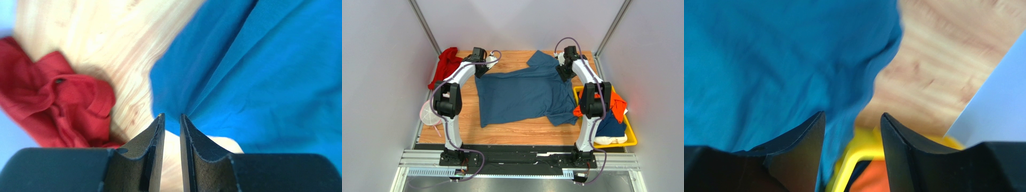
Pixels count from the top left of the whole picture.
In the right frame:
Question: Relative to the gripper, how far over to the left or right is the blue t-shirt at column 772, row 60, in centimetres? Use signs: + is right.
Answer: -8.5

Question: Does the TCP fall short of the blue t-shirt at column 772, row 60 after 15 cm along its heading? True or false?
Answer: false

